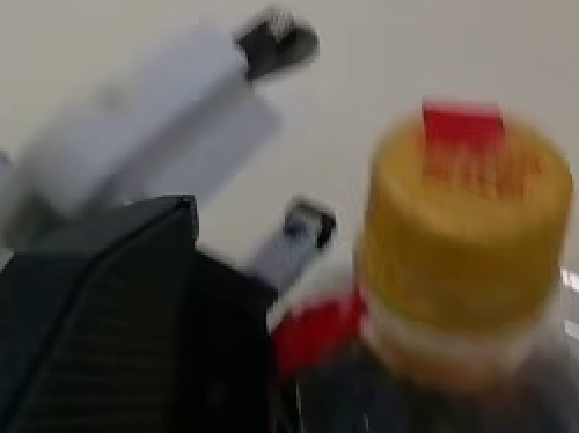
**For a two-finger grasp, how wide is the yellow cap at column 471, row 188? Tell me briefly.**
Somewhere near 2.8 cm.

**How distant is the bottle at column 438, row 404 from the yellow cap at column 471, row 188? Tell me briefly.**
Straight line: 4.0 cm.

